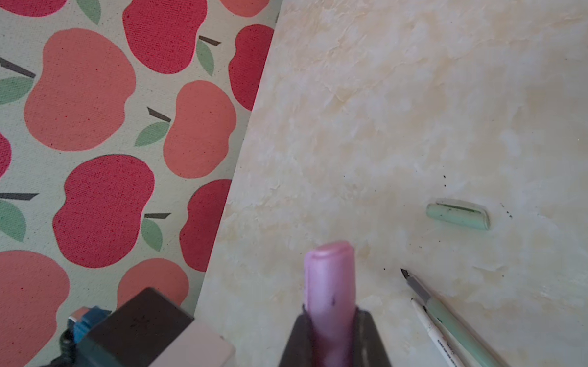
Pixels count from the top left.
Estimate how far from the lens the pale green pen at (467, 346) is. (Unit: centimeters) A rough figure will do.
That's 27 cm.
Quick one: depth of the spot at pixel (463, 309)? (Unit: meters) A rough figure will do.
The depth is 0.28 m.
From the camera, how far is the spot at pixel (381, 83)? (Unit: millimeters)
The depth is 406 mm.
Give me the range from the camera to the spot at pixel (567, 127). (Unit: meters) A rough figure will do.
Estimated at 0.24 m.
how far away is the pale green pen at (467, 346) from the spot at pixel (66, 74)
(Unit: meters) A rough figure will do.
I get 0.65 m.
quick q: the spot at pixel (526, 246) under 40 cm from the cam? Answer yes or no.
Yes
